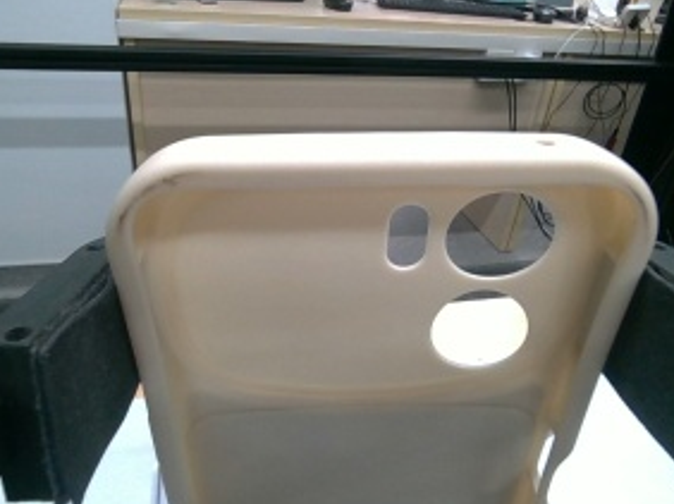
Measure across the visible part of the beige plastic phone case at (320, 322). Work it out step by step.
Actual size ≈ 7.5 cm
Edges: (127, 322), (617, 322)
Apparent size = 617 − 127 = 490 px
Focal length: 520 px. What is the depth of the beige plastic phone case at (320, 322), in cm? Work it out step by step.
Distance from the camera = focal length × actual size ÷ apparent size = 520 × 7.5 ÷ 490 = 8.0 cm
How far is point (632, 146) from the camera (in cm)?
134.8
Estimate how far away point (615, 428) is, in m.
0.376
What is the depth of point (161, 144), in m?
1.375
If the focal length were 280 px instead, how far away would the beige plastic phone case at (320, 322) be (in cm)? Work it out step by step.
Distance from the camera = focal length × actual size ÷ apparent size = 280 × 7.5 ÷ 490 = 4.3 cm
